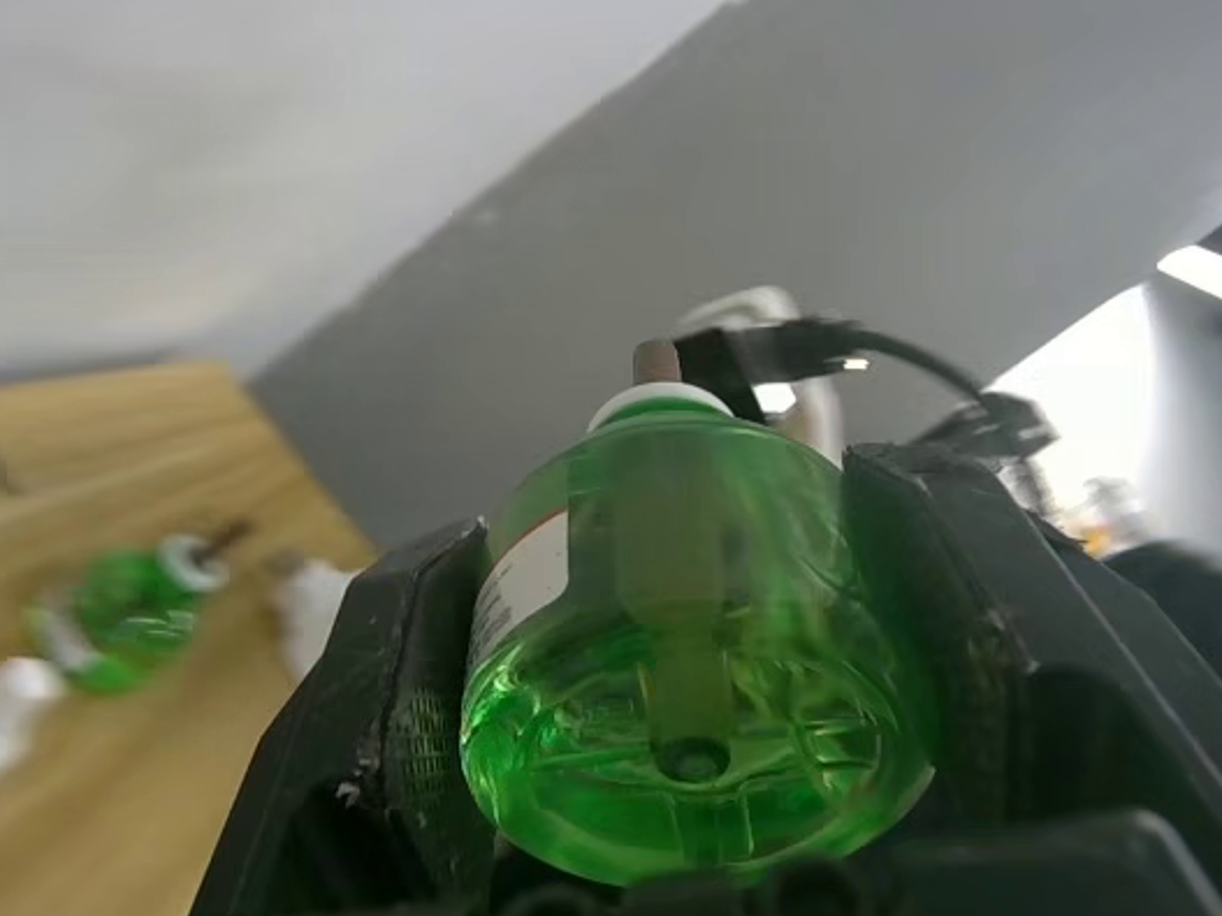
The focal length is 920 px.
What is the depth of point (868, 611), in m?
0.080
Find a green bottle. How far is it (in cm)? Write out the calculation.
Location: (671, 659)
Opposite edges: (469, 664), (874, 609)
Apparent span = √((874 − 469)² + (664 − 609)²) = 409 px
Actual span ≈ 3.6 cm
Distance from the camera = focal length × actual span ÷ apparent span = 920 × 3.6 ÷ 409 = 8.1 cm
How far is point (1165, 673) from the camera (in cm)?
6.2
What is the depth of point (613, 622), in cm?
7.7
